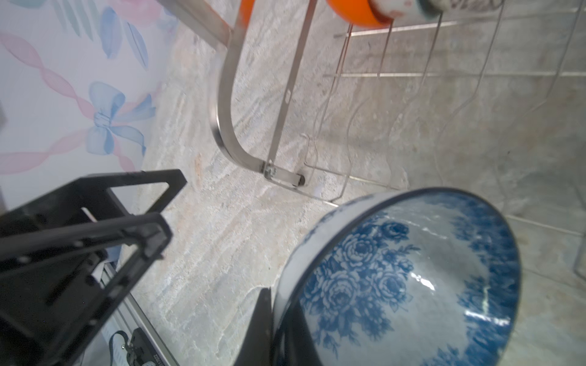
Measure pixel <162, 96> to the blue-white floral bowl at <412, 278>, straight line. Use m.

Roughly 0.532 meters.

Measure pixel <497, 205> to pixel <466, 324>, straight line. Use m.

Roughly 0.109 meters.

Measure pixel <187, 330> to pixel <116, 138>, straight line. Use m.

Roughly 0.417 meters.

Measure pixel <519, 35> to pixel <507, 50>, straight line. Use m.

Roughly 0.012 meters.

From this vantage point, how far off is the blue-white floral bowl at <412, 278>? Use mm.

Somewhere near 124 millimeters.

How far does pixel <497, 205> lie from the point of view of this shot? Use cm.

Roughly 16.7 centimeters.

